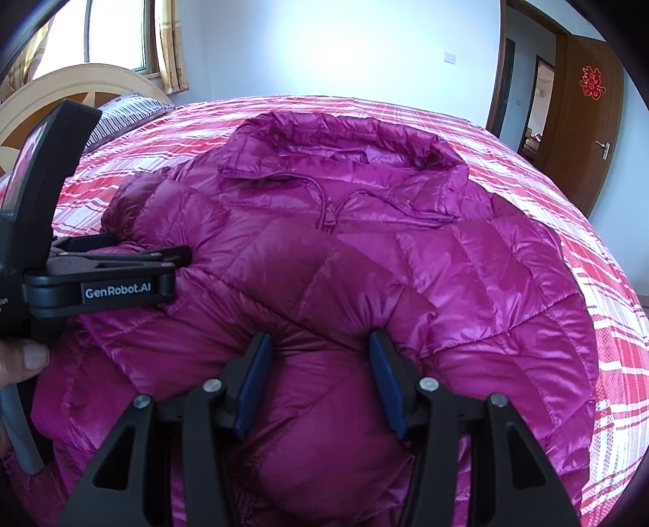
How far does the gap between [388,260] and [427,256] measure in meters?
0.026

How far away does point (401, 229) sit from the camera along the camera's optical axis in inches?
6.79

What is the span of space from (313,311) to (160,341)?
3.17 inches

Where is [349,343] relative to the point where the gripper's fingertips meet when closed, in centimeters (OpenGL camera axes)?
(1.5, 0.3, 0.9)

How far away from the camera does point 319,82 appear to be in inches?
61.17

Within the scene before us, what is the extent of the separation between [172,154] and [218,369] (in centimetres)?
43.9

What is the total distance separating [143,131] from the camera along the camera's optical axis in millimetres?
610

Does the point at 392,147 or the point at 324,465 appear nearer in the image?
the point at 324,465

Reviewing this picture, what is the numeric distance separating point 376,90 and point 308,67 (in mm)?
572

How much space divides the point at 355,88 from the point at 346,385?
7.008ft

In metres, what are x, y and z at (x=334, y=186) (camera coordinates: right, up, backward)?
(0.016, 0.082, -0.220)

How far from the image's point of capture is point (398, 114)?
0.665m

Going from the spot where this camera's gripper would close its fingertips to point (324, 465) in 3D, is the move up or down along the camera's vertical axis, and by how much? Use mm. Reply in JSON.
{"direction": "down", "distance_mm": 38}

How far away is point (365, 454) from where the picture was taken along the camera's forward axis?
7.9 centimetres

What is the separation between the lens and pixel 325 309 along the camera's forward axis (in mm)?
124

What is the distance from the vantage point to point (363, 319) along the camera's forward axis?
0.121 m

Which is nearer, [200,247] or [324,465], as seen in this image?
[324,465]

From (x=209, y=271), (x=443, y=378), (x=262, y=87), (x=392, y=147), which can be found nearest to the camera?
(x=443, y=378)

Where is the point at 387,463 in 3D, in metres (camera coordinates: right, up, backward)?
(0.029, -0.077, -0.076)

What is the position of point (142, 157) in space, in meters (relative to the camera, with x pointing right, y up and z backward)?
(-0.358, 0.242, -0.372)

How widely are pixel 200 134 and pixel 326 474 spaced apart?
0.599 meters

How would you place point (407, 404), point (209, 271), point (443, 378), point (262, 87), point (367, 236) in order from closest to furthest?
point (407, 404) < point (443, 378) < point (209, 271) < point (367, 236) < point (262, 87)

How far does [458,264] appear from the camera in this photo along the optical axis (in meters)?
0.140

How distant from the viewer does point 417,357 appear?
0.360 feet

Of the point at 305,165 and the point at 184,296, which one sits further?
the point at 305,165

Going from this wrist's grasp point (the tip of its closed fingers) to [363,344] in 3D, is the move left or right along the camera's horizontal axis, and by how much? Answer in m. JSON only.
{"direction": "right", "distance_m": 0.022}

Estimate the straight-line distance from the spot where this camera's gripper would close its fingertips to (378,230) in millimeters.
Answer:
92
